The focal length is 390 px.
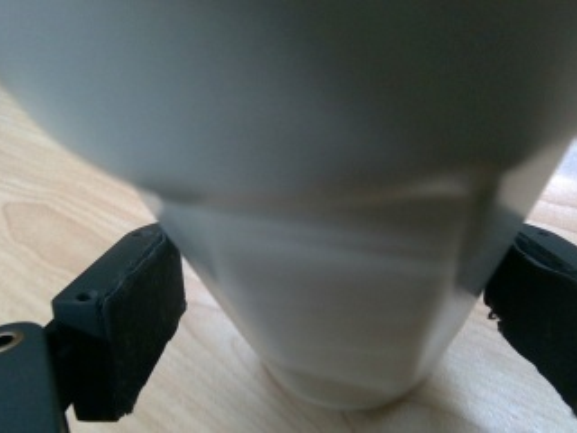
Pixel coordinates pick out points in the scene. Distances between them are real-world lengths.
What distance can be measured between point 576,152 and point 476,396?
0.124 meters

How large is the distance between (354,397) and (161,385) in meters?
0.070

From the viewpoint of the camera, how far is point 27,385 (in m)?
0.053

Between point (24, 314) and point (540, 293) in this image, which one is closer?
point (540, 293)

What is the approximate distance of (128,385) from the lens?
7.0 cm

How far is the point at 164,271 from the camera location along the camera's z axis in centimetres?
8.4

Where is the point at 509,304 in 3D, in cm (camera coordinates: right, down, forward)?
(4.7, 1.9, 8.1)

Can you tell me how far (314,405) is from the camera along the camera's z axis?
0.415ft

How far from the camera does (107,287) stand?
0.222ft

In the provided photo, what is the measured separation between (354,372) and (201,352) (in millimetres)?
71

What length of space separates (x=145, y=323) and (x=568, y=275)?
0.079 m

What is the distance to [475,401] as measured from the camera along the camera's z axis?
11.8 centimetres

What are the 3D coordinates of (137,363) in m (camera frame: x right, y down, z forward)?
(-0.028, 0.027, 0.073)

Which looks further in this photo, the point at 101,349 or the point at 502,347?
the point at 502,347

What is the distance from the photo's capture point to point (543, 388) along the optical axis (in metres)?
0.117

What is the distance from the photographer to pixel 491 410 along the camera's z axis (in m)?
0.116

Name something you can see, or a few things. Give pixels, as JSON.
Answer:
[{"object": "cup", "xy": [327, 298]}]

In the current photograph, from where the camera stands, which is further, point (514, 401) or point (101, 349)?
point (514, 401)
